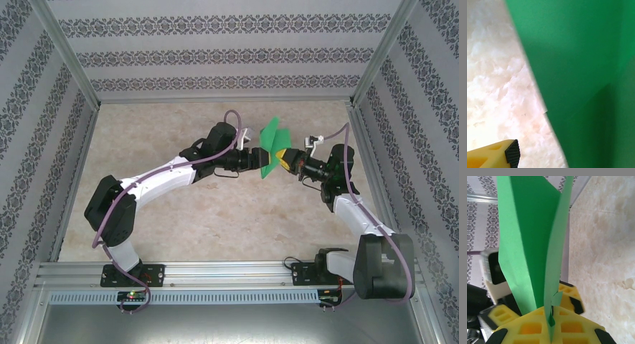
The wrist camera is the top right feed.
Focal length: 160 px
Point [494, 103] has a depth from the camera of 28.1cm.
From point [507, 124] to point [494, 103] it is 4.5cm.
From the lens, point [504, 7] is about 32.7cm away.
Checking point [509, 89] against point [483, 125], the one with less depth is point [483, 125].
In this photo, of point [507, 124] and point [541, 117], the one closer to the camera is point [507, 124].
